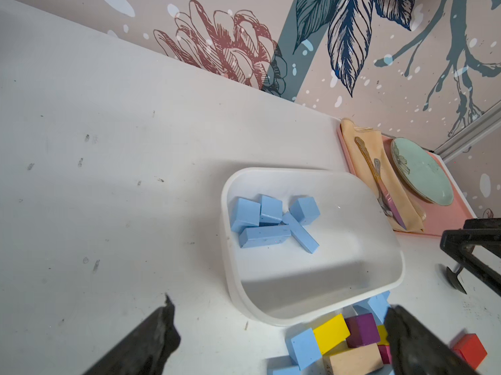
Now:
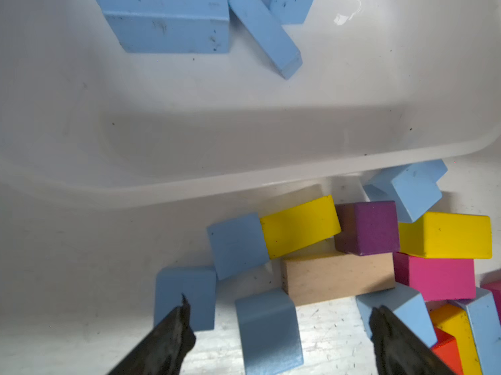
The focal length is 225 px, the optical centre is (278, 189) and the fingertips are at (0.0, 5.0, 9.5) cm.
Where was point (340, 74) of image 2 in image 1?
[331, 247]
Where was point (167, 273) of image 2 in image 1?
[275, 370]
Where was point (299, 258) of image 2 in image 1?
[335, 353]
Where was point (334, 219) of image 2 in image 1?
[345, 327]
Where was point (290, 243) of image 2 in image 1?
[328, 344]
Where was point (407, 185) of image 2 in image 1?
[375, 303]
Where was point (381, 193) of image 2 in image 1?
[364, 309]
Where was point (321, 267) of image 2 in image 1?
[346, 357]
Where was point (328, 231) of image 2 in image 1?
[344, 335]
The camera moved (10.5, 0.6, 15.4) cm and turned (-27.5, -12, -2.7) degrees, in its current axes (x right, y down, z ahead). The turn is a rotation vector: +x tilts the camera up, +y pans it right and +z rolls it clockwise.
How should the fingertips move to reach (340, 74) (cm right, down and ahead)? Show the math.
Match in image 1: (331, 247)
Lens distortion: small, but non-square pixels can throw off triangulation
Depth by eye ≈ 17.0 cm
Right of the camera ≈ 4.7 cm
Down from the camera ≈ -8.1 cm
Offset = (right, down, depth) - fingertips = (4.7, -8.1, 17.0) - (0.0, 5.0, 9.5) = (4.7, -13.1, 7.5) cm
Between the fingers? no
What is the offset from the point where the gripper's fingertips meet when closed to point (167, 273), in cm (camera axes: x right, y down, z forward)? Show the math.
Match in image 1: (275, 370)
Lens distortion: small
With the camera's turn undone = (275, 370) rotated by (27.5, 12, 2.7) degrees = (314, 236)
Disparity in x = 314 - 167 = 147 px
Pixels from centre = 314 - 278 = 36 px
Depth = (focal length × move right - pixels from centre × move ahead) / disparity = (225 × 10.5 - 36 × 15.4) / 147 = (2362.5 - 554.4) / 147 = 1808.1 / 147 = 12.3 cm
Right of the camera ≈ -6.1 cm
Down from the camera ≈ 4.3 cm
Offset = (right, down, depth) - fingertips = (-6.1, 4.3, 12.3) - (0.0, 5.0, 9.5) = (-6.1, -0.7, 2.8) cm
Between the fingers? no
